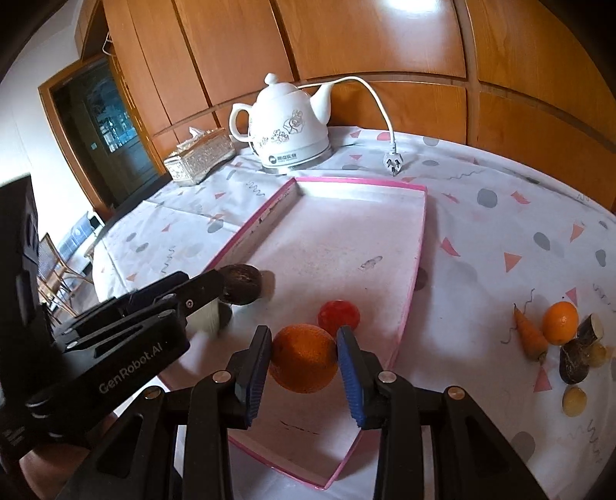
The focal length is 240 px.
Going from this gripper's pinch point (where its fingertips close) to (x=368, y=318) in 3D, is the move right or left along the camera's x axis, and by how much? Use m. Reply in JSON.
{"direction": "right", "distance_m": 0.052}

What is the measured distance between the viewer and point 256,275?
222mm

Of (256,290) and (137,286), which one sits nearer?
(256,290)

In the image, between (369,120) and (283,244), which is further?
(369,120)

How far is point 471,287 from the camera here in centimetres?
17.7

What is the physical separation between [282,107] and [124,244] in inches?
17.29

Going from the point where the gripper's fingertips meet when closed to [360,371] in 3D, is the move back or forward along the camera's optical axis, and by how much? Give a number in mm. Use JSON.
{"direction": "back", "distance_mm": 48}

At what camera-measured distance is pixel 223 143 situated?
55.9cm

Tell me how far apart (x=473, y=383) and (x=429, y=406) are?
0.356 ft

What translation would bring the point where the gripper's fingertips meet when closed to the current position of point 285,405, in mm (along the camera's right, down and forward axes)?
(-13, 61, 20)

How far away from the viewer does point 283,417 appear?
0.143 m

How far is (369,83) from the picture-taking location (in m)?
0.353

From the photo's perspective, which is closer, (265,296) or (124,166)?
(265,296)

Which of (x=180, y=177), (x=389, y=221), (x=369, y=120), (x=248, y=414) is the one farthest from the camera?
(x=180, y=177)

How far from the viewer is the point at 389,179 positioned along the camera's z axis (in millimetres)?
305

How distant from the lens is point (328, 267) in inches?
9.05

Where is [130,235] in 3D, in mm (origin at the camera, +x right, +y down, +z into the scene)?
(-408, -78, 452)

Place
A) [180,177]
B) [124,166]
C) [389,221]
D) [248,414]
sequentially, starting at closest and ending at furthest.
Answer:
[248,414], [389,221], [180,177], [124,166]

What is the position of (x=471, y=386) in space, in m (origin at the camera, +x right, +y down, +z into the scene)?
(0.122, 0.086, 0.123)

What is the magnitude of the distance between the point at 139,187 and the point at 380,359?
4.470 m

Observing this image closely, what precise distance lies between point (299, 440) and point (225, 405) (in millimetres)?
98

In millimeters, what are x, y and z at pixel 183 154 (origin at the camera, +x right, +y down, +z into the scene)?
(-295, -282, 487)

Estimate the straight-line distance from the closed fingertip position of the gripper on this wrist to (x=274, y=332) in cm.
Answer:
7.1

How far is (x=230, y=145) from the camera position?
0.580m

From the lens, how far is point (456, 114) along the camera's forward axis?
296 mm

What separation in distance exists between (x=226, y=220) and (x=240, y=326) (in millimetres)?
202

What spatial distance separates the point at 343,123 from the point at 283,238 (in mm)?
363
